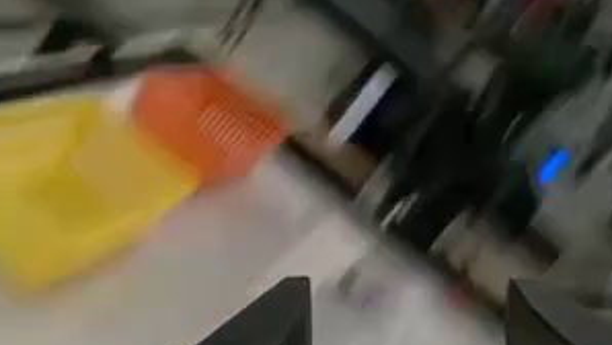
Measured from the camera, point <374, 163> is 95.3 centimetres away.
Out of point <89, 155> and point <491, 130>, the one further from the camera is point <491, 130>.
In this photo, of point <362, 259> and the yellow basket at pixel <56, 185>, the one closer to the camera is the yellow basket at pixel <56, 185>.
